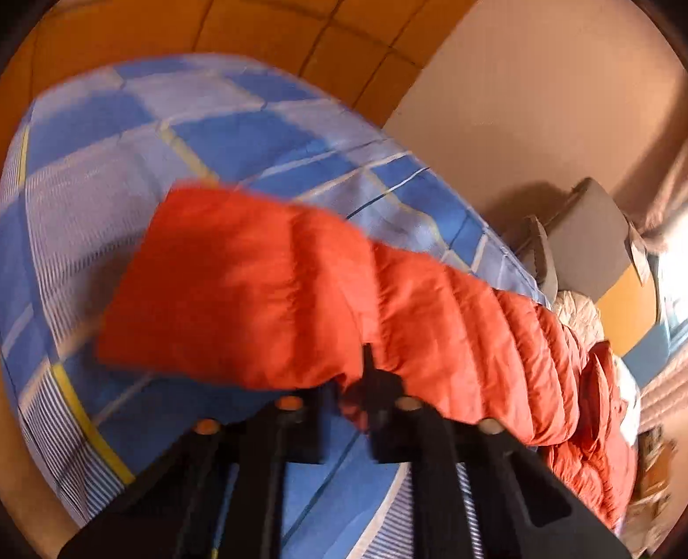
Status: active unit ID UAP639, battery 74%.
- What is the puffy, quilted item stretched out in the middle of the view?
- It looks like a red-orange puffer jacket, with a sleeve extended towards the camera.
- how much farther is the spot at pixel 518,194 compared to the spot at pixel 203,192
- About 953 millimeters.
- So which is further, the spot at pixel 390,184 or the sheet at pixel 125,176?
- The spot at pixel 390,184.
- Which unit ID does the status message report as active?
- UAP639
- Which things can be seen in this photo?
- In view are a red-orange quilted garment, a blue checked bed cover, black gripper fingers, cushions, a pale wall, brown-orange tiles and some curtain-like fabric.
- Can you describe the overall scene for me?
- A bright, padded garment lies across a bed with a checked cover, seen at a tilt through a wide-angle lens. Dark gripper fingers reach in from the bottom edge. A plain wall, a tiled area, and some cushions and fabric are in the background.
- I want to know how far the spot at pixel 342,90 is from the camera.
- About 850 millimeters.
